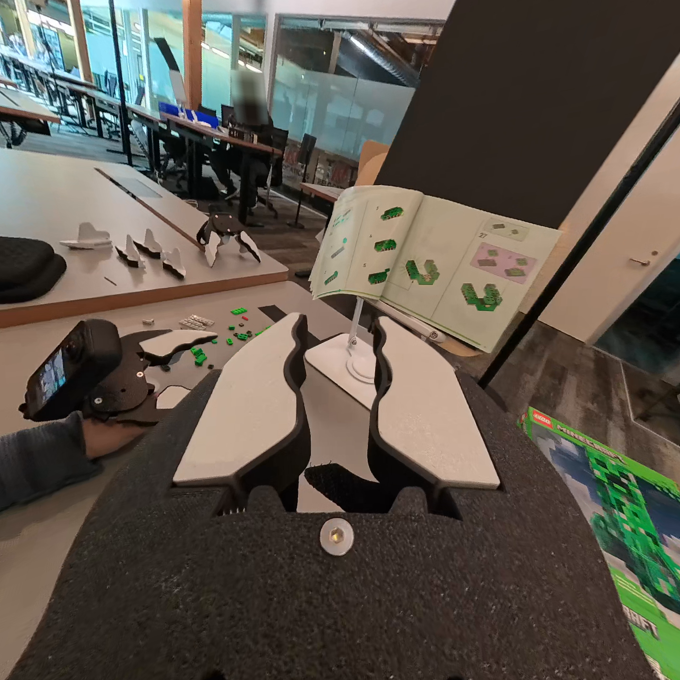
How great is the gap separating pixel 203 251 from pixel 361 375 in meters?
0.586

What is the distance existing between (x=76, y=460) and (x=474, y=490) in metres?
0.392

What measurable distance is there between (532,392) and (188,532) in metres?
2.402

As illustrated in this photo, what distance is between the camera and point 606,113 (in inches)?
13.21

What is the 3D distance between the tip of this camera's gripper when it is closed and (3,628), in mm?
351

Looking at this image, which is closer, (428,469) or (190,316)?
(428,469)

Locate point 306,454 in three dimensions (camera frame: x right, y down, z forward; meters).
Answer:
(-0.009, 0.032, 0.079)

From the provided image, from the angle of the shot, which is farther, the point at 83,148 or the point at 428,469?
the point at 83,148

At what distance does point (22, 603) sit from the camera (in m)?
0.228

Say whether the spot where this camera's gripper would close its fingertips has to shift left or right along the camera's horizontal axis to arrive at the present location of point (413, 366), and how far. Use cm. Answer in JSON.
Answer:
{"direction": "right", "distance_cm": 2.4}

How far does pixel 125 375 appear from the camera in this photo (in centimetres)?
29.7

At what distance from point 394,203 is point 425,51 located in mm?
4395

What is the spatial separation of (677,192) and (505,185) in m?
3.510

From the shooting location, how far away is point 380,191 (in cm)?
46.5

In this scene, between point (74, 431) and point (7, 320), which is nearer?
point (74, 431)

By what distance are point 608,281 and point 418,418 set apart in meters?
3.906

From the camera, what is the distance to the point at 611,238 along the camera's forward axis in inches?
108.80

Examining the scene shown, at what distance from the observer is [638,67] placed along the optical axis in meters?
0.320

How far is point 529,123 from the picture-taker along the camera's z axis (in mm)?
375

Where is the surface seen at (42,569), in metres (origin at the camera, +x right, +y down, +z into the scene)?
(-0.257, 0.198, 0.247)

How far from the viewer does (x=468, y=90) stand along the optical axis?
411mm

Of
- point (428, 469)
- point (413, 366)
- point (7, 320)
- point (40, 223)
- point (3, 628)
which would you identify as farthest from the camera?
point (40, 223)

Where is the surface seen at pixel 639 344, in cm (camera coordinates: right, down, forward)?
(301.5, 4.1, 287.6)

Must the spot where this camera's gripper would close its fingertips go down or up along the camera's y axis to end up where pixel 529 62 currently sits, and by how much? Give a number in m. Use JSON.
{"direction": "up", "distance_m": 0.352}

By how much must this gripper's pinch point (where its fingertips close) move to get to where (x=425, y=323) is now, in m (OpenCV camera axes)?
(0.133, -0.015, 0.304)

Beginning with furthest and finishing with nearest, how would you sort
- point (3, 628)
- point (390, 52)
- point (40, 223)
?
point (390, 52) → point (40, 223) → point (3, 628)

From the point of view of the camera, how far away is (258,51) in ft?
16.021
